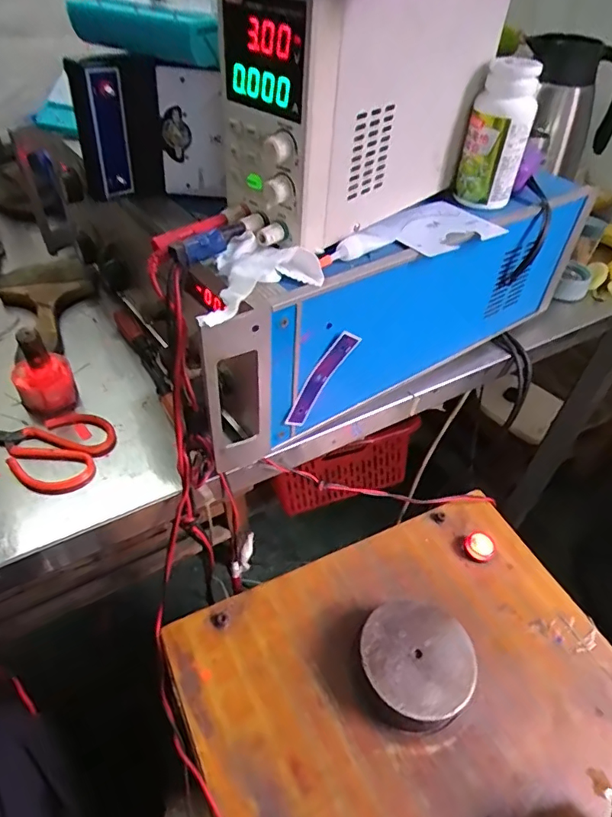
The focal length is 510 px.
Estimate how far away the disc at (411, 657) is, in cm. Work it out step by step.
Edge pixels: (416, 601), (416, 732)
Physical size ≈ 10.7 cm
Apparent size = 732 - 601 = 131 px
Distance from the camera = focal length × physical size / apparent size = 510 × 10.7 / 131 = 41.7 cm
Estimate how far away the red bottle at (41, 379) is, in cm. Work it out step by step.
Edge pixels: (25, 327), (55, 416)
Physical size ≈ 8.0 cm
Apparent size = √((55 - 25)² + (416 - 327)²) = 94 px
Distance from the camera = focal length × physical size / apparent size = 510 × 8.0 / 94 = 43.4 cm
